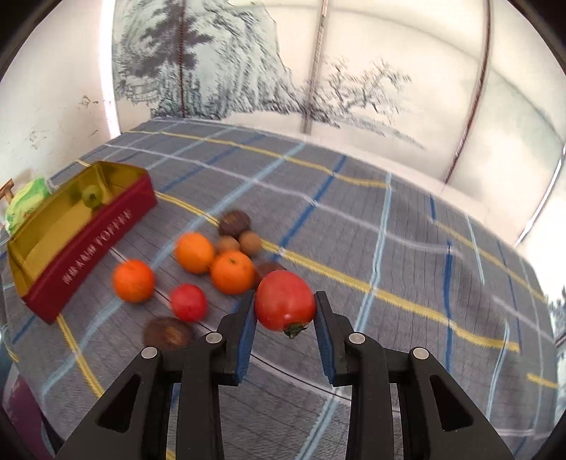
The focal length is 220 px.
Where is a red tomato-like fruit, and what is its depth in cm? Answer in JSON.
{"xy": [283, 299], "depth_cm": 10.3}
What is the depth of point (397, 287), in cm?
21.0
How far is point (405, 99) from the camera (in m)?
0.46
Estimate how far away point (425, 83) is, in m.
0.39
